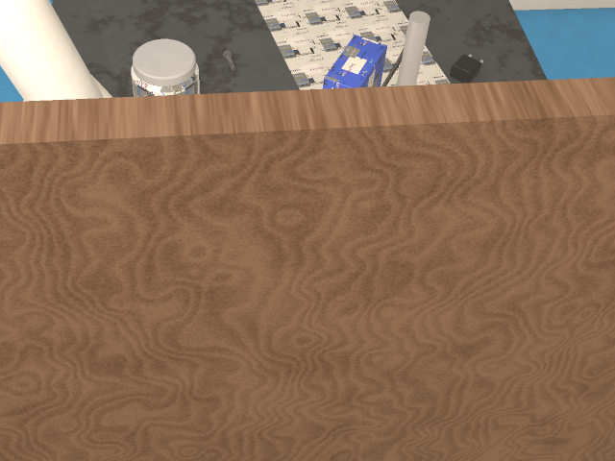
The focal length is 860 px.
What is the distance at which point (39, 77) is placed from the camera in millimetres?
796

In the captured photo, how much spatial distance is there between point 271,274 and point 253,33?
37.33 inches

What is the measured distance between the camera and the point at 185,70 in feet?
3.333

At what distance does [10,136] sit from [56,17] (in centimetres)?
55.1

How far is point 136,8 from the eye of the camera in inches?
49.68

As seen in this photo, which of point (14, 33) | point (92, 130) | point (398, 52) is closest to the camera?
point (92, 130)

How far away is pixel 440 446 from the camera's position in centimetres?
50.2

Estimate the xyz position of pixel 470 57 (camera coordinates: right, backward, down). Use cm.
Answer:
(23.0, -120.9, -24.5)

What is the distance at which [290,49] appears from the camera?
1.226m

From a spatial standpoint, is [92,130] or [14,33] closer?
[92,130]

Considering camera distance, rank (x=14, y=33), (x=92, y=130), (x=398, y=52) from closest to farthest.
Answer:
(x=92, y=130)
(x=14, y=33)
(x=398, y=52)

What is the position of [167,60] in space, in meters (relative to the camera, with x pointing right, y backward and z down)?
(-0.167, -1.026, -0.204)

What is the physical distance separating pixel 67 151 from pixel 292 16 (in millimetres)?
1038

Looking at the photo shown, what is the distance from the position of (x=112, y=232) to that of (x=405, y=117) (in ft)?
0.373

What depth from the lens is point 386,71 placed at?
47.61 inches

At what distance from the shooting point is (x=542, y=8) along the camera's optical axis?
2.489 m

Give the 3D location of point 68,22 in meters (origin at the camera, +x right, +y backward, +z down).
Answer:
(-0.342, -1.229, -0.298)

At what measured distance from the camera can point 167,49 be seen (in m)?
1.038

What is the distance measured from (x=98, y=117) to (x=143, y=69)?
75.3 centimetres

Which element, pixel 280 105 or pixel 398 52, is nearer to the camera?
pixel 280 105

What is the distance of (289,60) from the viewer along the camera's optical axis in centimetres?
121.0

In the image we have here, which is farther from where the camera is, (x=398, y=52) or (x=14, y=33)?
(x=398, y=52)

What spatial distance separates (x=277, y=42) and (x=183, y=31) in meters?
0.137
